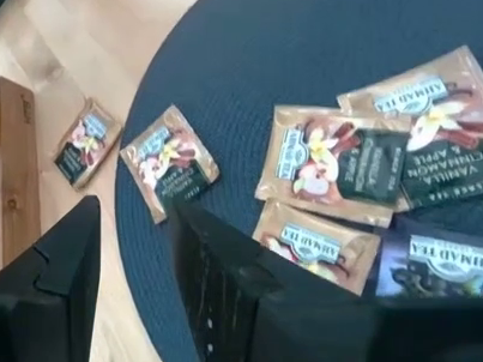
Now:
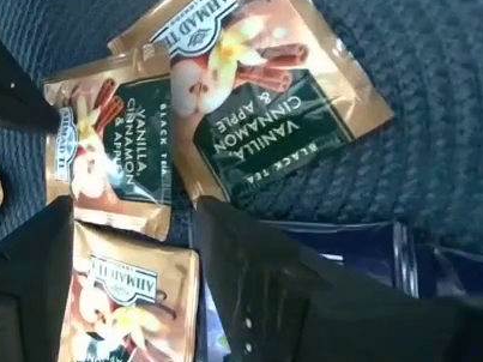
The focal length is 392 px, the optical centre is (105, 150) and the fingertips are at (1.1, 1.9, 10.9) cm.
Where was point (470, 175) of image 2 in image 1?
out of view
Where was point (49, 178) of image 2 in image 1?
[267, 172]
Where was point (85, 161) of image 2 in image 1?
[315, 169]
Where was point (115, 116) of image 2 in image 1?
[352, 147]
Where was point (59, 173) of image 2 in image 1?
[281, 172]
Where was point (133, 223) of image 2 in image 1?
[352, 216]
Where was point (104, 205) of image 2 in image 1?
[325, 200]
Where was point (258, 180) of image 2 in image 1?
[438, 199]
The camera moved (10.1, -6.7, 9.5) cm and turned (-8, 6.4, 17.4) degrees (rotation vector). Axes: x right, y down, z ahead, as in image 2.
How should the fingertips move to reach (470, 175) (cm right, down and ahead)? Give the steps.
Same point in image 1: out of view, so can't triangulate
Depth by eye ~ 10.2 cm
Right of the camera = (x - centre x) * depth / focal length = (470 - 105) * 10.2 / 392 = 9.5 cm
Down from the camera = (y - centre y) * depth / focal length = (175 - 150) * 10.2 / 392 = 0.7 cm
From the fingertips = (right, down, depth) - fingertips = (9.5, 0.7, 10.2) - (1.1, 1.9, 10.9) = (8.4, -1.2, -0.7) cm
Between the fingers? no
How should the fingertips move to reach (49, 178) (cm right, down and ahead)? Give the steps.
Same point in image 1: (267, 172)
Lens distortion: small
Corrected for the turn = (267, 172) rotated by (8, -6.4, -17.4) degrees = (211, 76)
Parallax in x = 211 - 49 = 162 px
Pixels from centre = 211 - 105 = 106 px
Depth = (focal length * move right - pixels from centre * move ahead) / parallax = (392 * 10.1 - 106 * 9.5) / 162 = (3959.2 - 1007) / 162 = 2952.2 / 162 = 18.2 cm
Right of the camera = (x - centre x) * depth / focal length = (49 - 105) * 18.2 / 392 = -2.6 cm
Down from the camera = (y - centre y) * depth / focal length = (178 - 150) * 18.2 / 392 = 1.3 cm
From the fingertips = (right, down, depth) - fingertips = (-2.6, 1.3, 18.2) - (1.1, 1.9, 10.9) = (-3.7, -0.6, 7.3) cm
Between the fingers? no
